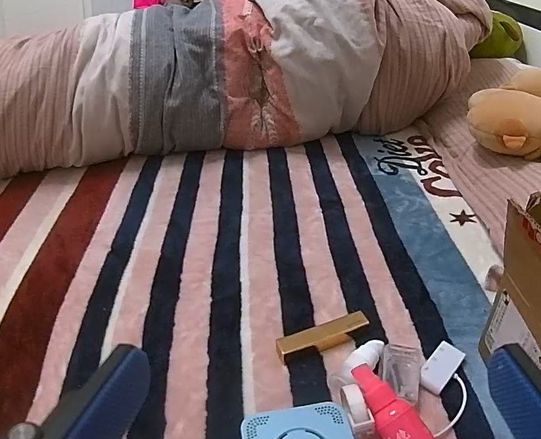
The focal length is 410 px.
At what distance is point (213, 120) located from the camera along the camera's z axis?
0.628 metres

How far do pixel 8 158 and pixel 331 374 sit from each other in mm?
599

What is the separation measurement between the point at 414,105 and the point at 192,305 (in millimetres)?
526

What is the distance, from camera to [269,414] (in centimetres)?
27.3

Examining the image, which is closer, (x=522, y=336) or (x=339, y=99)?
(x=522, y=336)

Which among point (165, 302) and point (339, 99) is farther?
point (339, 99)

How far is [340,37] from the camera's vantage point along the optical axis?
0.548m

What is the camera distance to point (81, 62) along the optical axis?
555 mm

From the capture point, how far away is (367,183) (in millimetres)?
595

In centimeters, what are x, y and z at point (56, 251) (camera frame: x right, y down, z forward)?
(-27.8, 3.9, 46.9)

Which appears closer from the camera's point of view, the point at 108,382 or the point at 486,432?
the point at 108,382

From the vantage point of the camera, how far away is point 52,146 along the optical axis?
22.81 inches

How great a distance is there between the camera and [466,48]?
60.0 cm

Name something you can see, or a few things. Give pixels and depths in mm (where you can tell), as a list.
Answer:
- clear case (401, 370)
- green plush (502, 38): 749 mm
- pink spray bottle (407, 432): 241 mm
- rolled duvet (164, 81): 579 mm
- gold bar (321, 337): 348 mm

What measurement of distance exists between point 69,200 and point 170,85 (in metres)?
0.233

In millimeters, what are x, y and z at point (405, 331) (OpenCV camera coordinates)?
(129, 109, 365)

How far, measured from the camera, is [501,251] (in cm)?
42.2

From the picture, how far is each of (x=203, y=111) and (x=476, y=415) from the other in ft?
1.803
